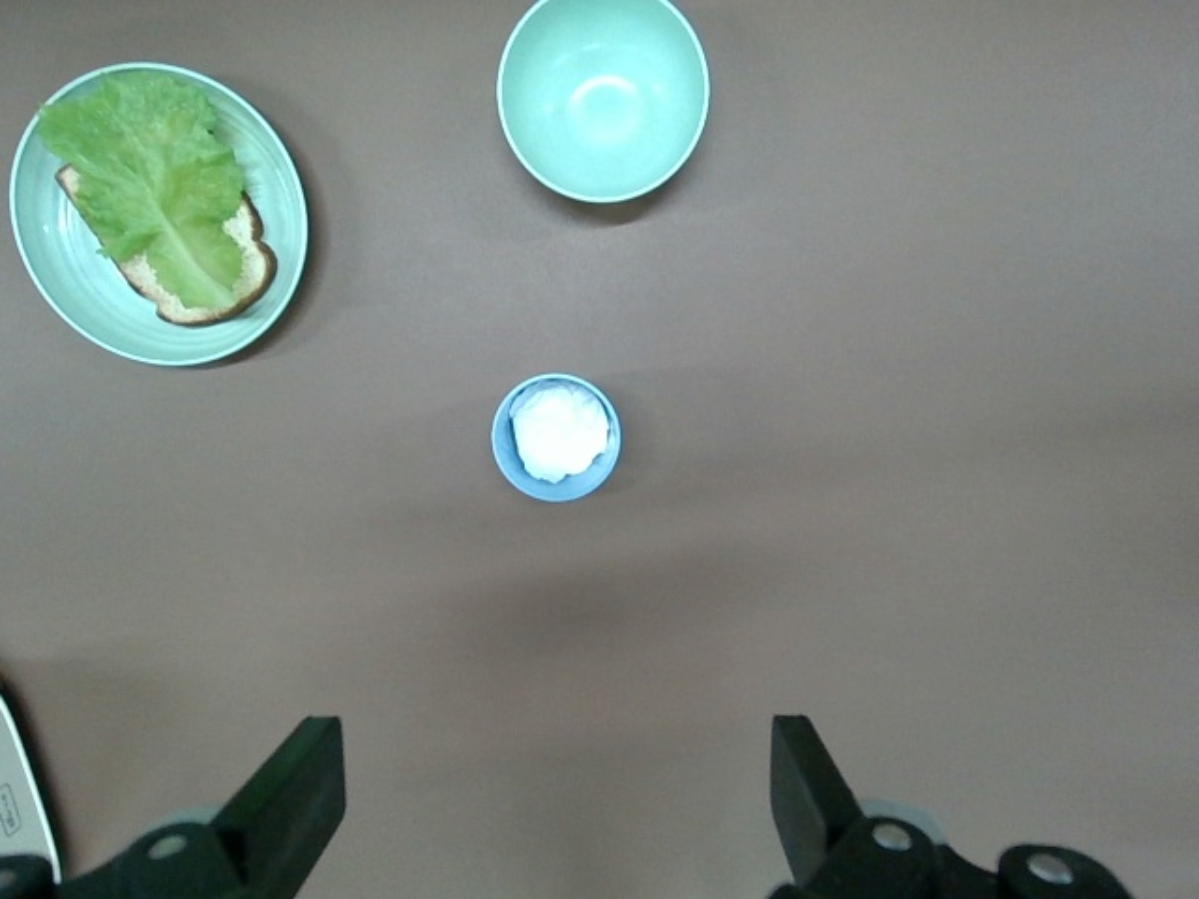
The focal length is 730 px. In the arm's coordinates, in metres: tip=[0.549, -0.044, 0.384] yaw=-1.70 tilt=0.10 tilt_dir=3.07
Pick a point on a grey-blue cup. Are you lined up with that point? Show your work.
Grey-blue cup: pixel (557, 437)
Going straight down, the gripper lands at: (587, 449)
Offset right in the image: about -0.021 m
Offset up in the image: about 0.009 m
Image right, in the arm's axes = (cos(yaw), sin(yaw)) = (cos(-1.70), sin(-1.70)) = (-0.129, -0.992)
Image up, in the arm's axes = (-sin(yaw), cos(yaw)) = (0.992, -0.129)
Move = offset right * image right + offset up * image up = -0.021 * (-0.129, -0.992) + 0.009 * (0.992, -0.129) = (0.012, 0.020) m
Goal = tip + move = (0.549, -0.044) + (0.012, 0.020) = (0.561, -0.024) m
Length of the move = sqrt(0.012^2 + 0.020^2) = 0.023 m
Lined up (within 0.02 m)? 0.023 >= 0.02, so no
